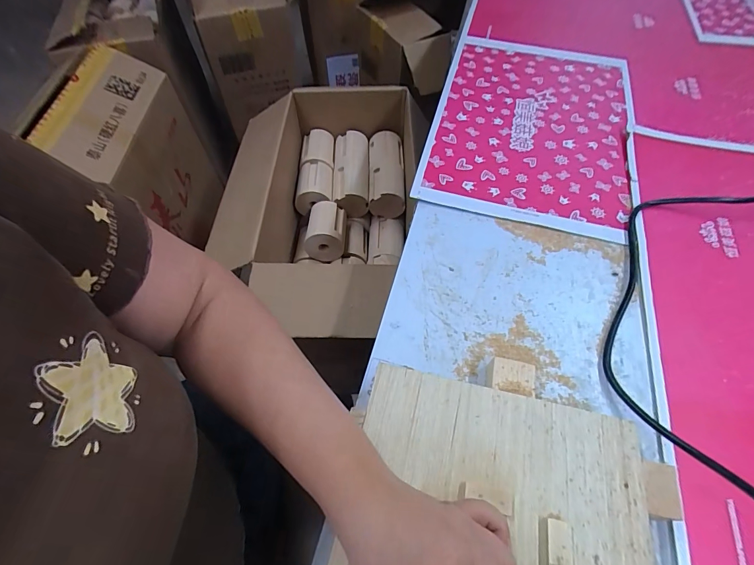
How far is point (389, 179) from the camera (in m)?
0.82
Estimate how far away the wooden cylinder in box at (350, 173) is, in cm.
84.9
